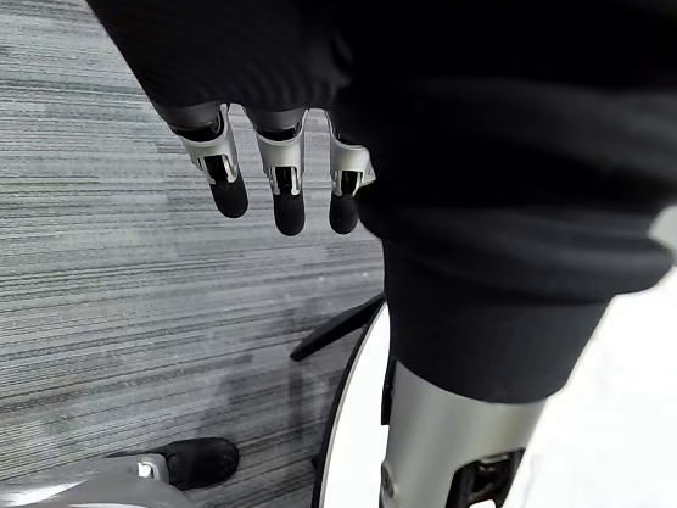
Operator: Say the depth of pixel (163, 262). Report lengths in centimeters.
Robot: 65.8
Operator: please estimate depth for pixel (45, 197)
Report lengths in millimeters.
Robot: 636
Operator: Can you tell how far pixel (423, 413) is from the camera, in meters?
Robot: 0.067
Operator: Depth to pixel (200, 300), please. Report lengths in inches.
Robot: 25.8
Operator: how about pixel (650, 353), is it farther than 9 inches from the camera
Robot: yes
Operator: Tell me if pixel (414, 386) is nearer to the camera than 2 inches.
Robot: no
